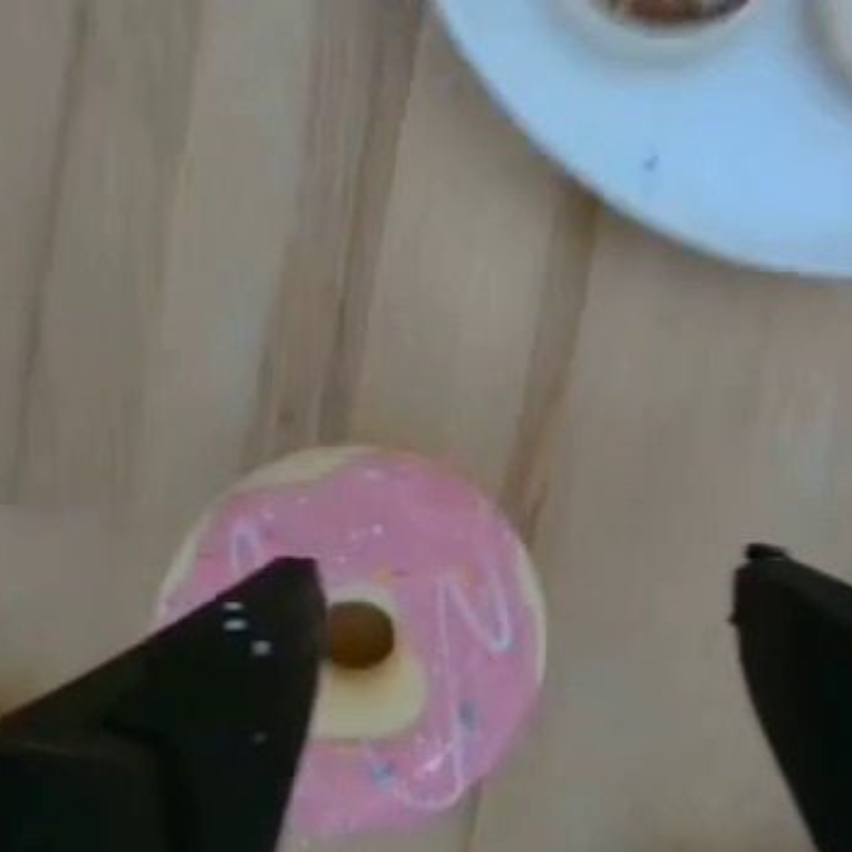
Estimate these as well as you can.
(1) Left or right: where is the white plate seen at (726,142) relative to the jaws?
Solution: Right, that's it.
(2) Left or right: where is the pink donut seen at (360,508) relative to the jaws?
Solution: Left, that's it.
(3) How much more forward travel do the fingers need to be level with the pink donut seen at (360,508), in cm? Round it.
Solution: Roughly 4 cm ahead of the tips.
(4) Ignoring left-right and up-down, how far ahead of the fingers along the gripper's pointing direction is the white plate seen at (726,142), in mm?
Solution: 80 mm in the pointing direction.
